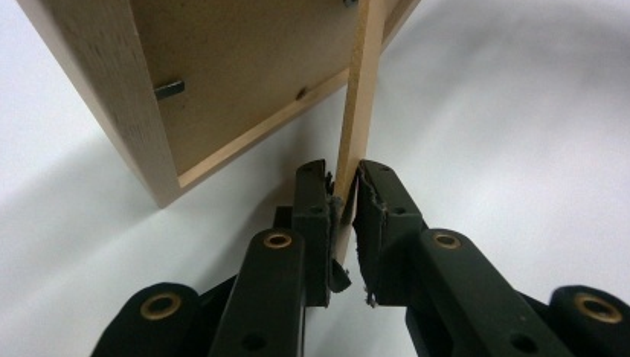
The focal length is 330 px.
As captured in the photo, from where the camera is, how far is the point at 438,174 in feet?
0.499

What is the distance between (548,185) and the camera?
0.512ft

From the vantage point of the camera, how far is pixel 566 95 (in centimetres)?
18.9

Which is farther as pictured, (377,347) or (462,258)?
(377,347)

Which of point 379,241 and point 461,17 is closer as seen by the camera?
point 379,241

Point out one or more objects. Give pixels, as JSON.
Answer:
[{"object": "thin prop strip", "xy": [359, 95]}]

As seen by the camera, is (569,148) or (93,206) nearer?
(93,206)

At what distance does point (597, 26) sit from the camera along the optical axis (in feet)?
0.742

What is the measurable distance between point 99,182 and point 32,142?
0.034 m

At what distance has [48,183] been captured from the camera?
0.408ft

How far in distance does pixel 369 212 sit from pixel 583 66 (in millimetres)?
207

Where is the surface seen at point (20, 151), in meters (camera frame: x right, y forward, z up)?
(-0.117, 0.128, 0.011)

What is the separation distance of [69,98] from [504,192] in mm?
201

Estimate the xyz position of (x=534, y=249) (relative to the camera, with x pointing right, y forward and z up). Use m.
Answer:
(0.092, 0.139, -0.030)

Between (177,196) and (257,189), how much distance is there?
0.102 ft

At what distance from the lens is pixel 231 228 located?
127 mm

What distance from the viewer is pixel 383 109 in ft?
0.549

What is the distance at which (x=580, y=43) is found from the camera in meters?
0.215
